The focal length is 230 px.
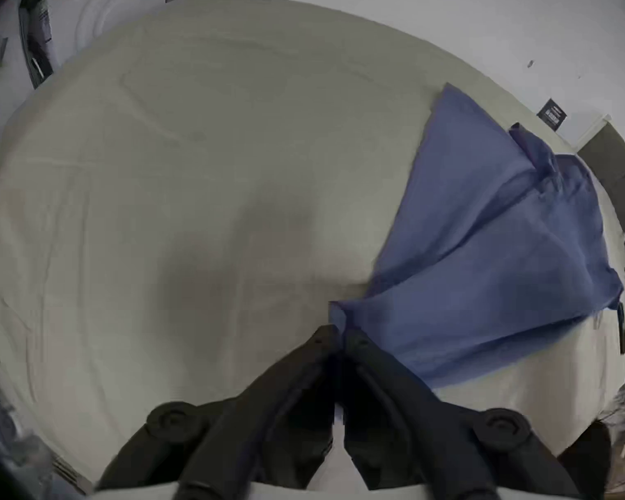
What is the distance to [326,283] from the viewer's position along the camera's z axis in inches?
5.38

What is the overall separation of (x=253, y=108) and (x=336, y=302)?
178 millimetres

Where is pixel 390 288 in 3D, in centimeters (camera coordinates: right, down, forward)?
(4.9, 2.5, 14.1)

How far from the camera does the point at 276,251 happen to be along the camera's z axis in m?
0.14

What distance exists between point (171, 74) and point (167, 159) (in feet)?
0.49

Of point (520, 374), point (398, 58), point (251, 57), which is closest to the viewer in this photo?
point (520, 374)

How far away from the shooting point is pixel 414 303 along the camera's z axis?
5.43 inches

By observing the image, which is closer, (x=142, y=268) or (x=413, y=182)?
(x=142, y=268)

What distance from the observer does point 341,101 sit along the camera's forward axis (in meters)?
0.21

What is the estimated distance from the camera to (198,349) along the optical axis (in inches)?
4.31

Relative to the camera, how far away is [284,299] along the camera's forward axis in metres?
0.13

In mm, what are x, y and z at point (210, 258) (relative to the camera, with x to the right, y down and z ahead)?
(-59, 6, 129)

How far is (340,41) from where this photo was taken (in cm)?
29.7

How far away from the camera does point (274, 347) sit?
118 millimetres

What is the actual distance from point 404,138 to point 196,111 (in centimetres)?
20.1

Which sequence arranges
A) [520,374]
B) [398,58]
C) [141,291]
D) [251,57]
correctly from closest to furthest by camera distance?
[141,291] → [520,374] → [251,57] → [398,58]

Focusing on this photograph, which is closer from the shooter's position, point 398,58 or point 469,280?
point 469,280

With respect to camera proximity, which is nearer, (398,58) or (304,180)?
(304,180)

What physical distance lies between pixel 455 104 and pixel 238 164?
304mm

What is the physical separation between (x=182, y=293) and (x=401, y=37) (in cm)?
77.7

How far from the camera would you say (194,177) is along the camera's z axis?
0.477 feet

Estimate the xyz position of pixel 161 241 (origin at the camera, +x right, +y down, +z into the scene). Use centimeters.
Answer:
(-9.4, -0.4, 12.6)

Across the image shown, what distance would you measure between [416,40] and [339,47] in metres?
0.50
